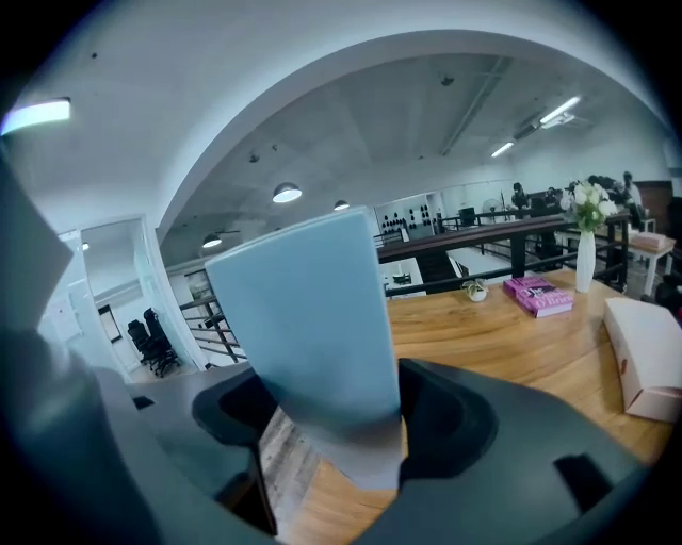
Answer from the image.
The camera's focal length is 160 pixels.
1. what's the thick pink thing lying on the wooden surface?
a book
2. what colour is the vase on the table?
The vase is white.
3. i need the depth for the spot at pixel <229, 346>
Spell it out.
One hundred sixty-one centimetres
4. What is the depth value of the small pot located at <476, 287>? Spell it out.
Forty-four centimetres
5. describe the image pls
A gripper holds up a light-blue box-like object by a wooden table with a few items on it, in a bright open office with railings and ceiling lights.
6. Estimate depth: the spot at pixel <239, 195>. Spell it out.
Three hundred seventy-three centimetres
